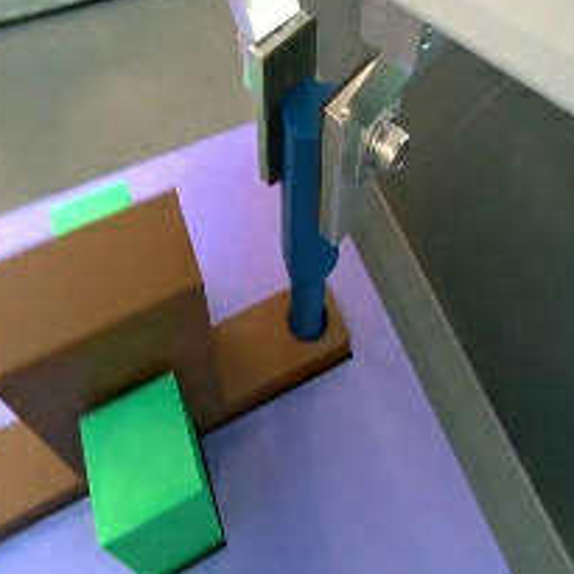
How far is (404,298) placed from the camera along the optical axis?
282 mm

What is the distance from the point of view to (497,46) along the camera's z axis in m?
0.06

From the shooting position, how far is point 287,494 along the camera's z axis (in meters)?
0.18

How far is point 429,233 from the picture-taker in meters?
0.28

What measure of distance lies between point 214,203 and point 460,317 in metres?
0.16

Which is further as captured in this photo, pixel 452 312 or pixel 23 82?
pixel 23 82

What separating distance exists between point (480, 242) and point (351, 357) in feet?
0.33

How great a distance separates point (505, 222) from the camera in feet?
0.76

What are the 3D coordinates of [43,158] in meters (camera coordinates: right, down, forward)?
(-0.185, -0.074, 0.329)

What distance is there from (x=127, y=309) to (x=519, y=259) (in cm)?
19.8

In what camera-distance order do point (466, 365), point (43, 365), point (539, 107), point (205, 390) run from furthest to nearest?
point (466, 365)
point (539, 107)
point (205, 390)
point (43, 365)

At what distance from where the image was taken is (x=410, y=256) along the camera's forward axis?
0.29 metres

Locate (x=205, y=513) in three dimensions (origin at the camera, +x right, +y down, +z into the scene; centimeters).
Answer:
(-2.6, 5.5, 14.3)

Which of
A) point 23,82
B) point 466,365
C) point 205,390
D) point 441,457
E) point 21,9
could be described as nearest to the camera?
point 205,390

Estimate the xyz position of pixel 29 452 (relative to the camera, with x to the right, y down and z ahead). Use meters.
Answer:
(-0.103, 0.050, 0.175)

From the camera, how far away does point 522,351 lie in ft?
0.76

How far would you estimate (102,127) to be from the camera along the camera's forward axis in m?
0.34

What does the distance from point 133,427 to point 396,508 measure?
0.351 feet

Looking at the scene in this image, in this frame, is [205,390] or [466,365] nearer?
[205,390]

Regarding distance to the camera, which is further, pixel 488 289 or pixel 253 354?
pixel 488 289

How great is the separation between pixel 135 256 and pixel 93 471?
0.161ft

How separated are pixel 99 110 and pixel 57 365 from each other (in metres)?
0.28

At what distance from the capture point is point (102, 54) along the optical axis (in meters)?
0.38
